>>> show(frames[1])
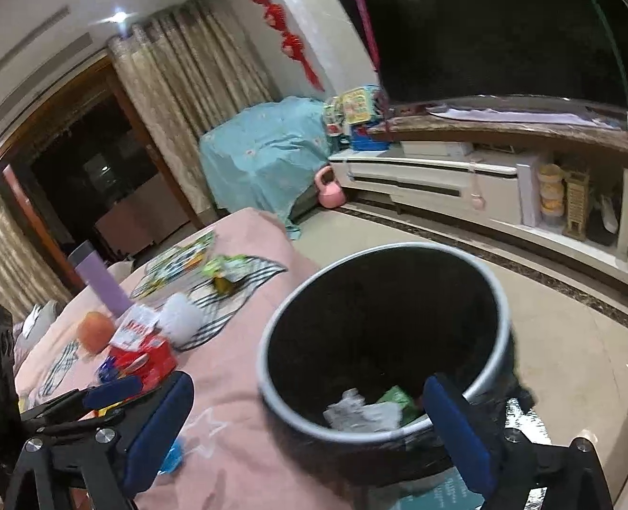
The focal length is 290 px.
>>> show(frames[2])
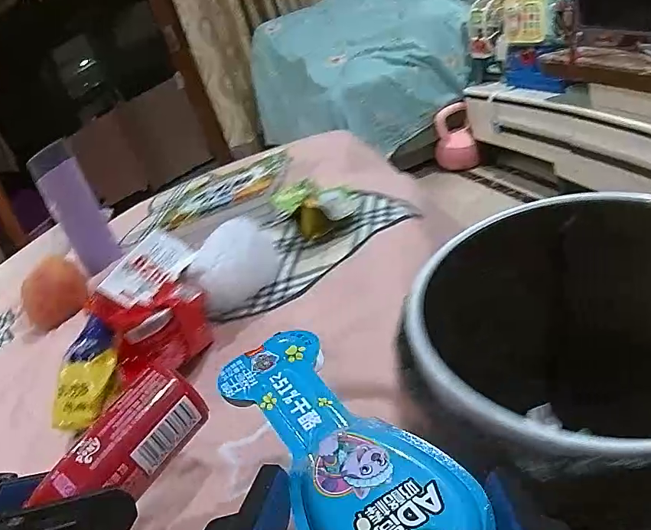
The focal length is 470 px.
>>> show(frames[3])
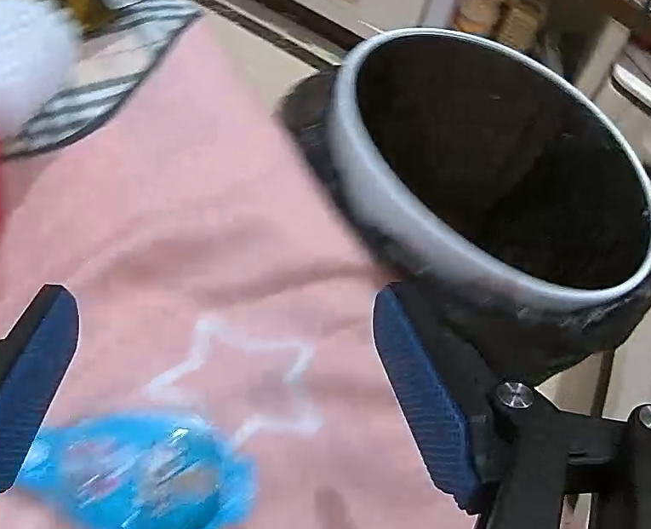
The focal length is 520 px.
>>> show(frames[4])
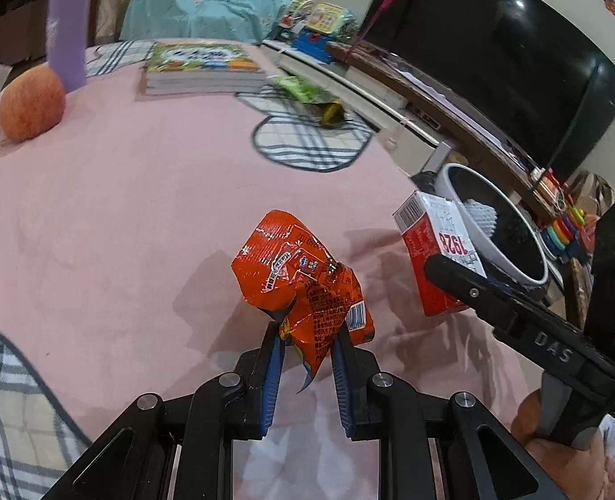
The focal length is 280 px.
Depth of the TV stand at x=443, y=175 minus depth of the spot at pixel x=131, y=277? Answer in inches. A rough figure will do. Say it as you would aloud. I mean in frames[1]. nine inches
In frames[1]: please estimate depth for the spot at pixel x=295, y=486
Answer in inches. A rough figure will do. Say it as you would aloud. six inches
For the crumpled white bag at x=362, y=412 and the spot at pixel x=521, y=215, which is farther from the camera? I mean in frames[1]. the spot at pixel x=521, y=215
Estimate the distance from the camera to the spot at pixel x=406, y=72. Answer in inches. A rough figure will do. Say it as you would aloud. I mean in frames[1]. forty-one inches
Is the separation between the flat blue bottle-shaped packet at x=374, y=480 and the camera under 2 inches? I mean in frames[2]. no
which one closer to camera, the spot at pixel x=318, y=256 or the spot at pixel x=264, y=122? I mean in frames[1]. the spot at pixel x=318, y=256
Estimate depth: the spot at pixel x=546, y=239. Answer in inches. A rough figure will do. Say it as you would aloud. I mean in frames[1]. twenty-eight inches
